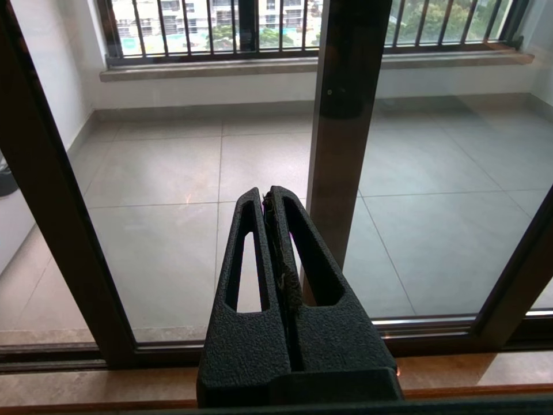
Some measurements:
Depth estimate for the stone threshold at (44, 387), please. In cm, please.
Roughly 88.1 cm.
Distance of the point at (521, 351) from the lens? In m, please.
The camera is 1.110 m from the point at (521, 351).
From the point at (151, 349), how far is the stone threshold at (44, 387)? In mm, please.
Straight line: 285 mm.
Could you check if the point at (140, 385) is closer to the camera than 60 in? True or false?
true
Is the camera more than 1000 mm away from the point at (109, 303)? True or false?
false
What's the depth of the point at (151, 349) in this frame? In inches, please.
It's 36.2 in away.
